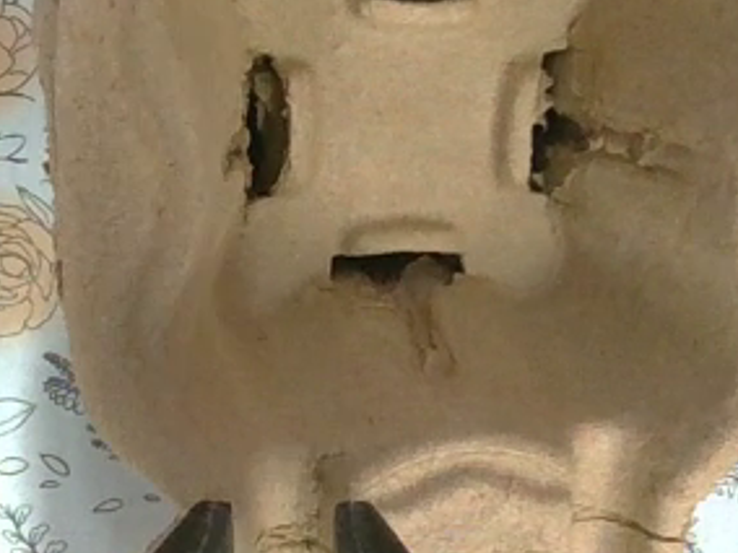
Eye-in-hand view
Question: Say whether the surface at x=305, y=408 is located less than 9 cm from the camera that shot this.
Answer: No.

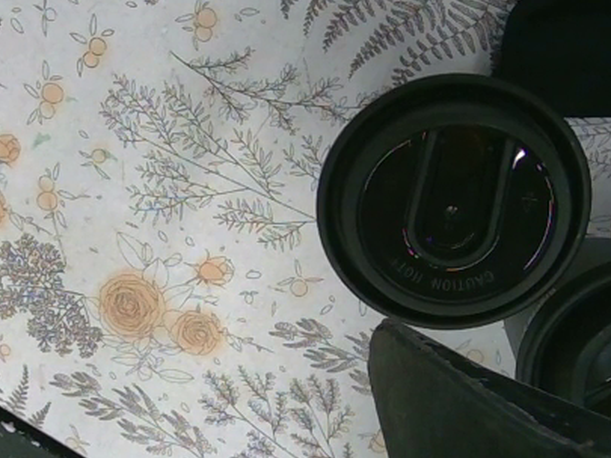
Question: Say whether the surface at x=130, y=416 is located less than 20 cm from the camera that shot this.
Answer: No.

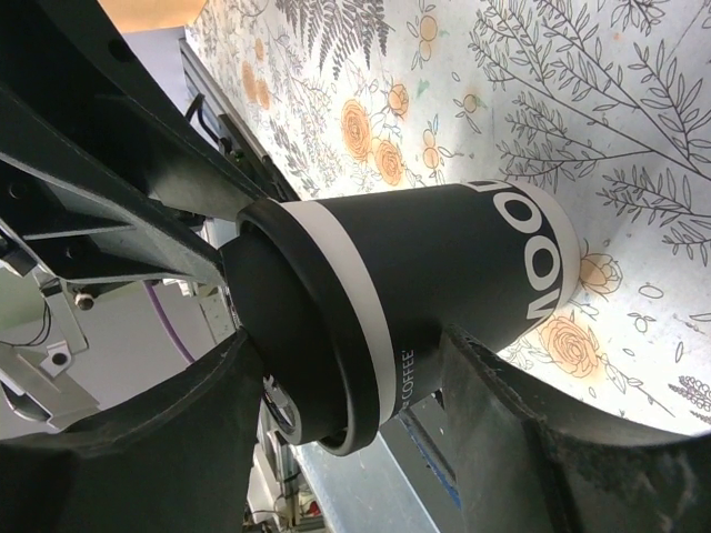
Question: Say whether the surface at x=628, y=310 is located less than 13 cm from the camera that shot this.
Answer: No.

